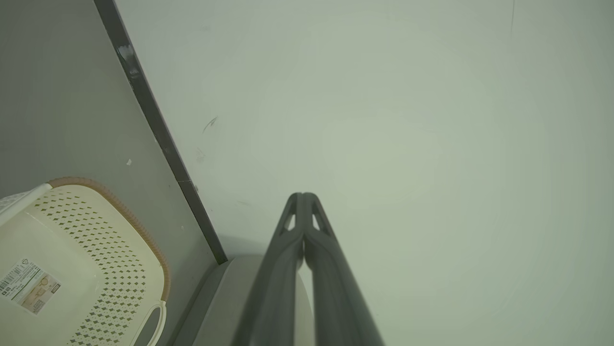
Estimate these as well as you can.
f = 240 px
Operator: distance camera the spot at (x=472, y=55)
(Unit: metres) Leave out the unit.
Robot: 0.436
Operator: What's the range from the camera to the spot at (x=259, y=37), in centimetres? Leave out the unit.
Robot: 49.6
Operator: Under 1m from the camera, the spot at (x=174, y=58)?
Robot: yes
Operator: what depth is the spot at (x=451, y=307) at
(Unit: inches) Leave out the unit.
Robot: 31.1
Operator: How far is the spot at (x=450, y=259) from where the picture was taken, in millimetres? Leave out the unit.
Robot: 693
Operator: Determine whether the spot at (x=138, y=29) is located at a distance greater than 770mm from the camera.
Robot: no
